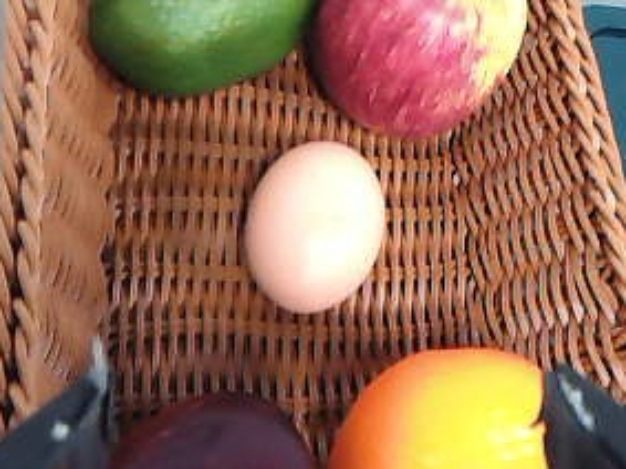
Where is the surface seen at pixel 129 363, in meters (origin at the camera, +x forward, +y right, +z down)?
(0.313, -0.056, 0.039)

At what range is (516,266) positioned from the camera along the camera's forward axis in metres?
0.349

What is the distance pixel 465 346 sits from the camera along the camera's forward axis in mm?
352

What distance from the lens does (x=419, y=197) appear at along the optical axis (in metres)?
0.369

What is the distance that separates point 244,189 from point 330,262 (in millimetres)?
56

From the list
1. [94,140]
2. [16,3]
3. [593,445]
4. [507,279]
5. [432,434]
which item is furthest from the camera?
[507,279]

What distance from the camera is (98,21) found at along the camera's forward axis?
1.049 feet

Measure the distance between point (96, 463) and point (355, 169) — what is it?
0.212 metres

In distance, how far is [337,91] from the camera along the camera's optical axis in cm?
35.1

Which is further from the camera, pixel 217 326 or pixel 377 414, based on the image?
pixel 217 326

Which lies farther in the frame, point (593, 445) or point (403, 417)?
point (403, 417)

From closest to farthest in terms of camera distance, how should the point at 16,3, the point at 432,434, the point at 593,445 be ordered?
the point at 593,445 → the point at 432,434 → the point at 16,3

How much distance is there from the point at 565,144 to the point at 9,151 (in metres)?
0.182

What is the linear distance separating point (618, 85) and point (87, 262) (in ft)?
0.818

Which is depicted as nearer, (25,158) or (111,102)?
(25,158)

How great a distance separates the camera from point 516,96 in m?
0.364

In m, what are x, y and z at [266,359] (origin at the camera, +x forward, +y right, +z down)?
(0.327, -0.015, 0.040)

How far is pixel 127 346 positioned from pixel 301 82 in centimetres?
12.0

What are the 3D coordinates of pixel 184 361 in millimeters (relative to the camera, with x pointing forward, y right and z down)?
(319, -40, 40)

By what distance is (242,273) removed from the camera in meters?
0.336

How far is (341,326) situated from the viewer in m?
0.342

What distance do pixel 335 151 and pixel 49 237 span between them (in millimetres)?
97

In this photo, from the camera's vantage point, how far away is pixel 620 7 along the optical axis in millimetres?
449
